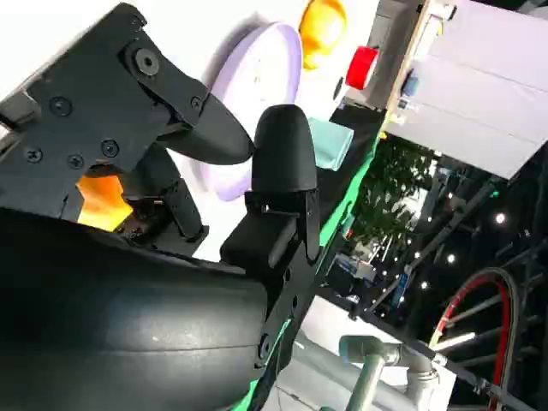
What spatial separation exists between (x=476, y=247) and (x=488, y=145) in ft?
8.17

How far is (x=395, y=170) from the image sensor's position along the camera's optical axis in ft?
12.29

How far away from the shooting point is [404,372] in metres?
1.71

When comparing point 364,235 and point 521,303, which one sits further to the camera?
point 364,235

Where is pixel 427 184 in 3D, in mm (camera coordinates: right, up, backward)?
(1790, 283, -3906)

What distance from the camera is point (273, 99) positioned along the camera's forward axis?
418 mm

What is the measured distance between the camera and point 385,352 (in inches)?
57.40

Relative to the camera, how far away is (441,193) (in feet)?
14.63

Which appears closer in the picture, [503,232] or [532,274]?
[532,274]

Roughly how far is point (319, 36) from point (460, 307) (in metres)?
5.16

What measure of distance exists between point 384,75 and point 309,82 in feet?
6.00

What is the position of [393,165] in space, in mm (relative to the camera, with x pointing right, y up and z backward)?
(1325, 480, -3730)

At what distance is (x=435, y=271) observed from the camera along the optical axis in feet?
15.47

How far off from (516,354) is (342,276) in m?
1.69

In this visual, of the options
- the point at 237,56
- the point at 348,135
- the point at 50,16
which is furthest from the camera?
the point at 348,135

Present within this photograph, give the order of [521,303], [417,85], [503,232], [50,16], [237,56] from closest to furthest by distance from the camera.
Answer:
[50,16], [237,56], [417,85], [521,303], [503,232]

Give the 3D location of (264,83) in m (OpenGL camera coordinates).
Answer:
(-0.012, 0.143, -0.382)

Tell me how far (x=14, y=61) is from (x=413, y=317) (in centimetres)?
551.0

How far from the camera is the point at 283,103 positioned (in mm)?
434

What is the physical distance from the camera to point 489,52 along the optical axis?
1.92 meters

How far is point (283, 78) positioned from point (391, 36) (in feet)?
6.41

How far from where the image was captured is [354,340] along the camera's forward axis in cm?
147.2

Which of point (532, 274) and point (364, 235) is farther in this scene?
point (364, 235)
